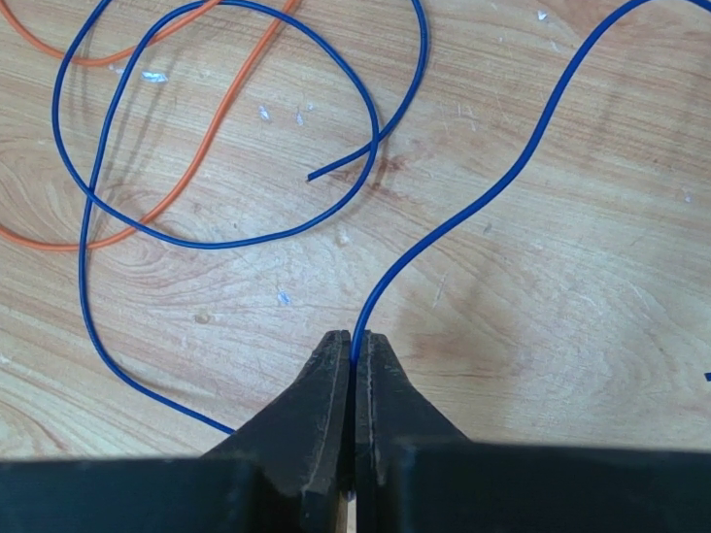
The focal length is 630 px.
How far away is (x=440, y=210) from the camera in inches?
7.06

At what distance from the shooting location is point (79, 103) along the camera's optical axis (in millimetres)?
200

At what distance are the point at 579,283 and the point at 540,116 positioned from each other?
4.7 cm

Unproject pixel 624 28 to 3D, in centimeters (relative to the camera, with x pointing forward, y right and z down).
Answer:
(16.8, 7.2, -6.3)

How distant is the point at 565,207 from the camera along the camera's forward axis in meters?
0.173

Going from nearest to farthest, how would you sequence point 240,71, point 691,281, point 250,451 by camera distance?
1. point 250,451
2. point 691,281
3. point 240,71

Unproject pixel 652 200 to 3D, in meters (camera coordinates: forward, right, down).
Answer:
(0.168, 0.080, -0.018)

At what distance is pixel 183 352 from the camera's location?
0.197 meters

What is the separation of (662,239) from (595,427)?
55mm

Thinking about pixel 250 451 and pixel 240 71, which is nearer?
pixel 250 451

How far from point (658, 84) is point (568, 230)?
44 mm

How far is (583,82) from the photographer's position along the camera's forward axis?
170 mm

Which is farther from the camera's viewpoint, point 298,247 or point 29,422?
point 29,422

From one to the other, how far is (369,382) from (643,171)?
0.105 m

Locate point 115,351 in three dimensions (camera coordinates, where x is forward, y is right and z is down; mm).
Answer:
(201, -78, 28)

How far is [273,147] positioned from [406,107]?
41 mm

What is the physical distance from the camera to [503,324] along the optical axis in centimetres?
17.7

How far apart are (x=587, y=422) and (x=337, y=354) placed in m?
0.087

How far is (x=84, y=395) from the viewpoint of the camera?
0.670 ft

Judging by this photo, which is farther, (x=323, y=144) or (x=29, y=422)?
(x=29, y=422)

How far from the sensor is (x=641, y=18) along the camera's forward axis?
16.7cm

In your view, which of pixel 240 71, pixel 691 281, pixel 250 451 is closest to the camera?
pixel 250 451

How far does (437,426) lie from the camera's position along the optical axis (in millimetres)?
89
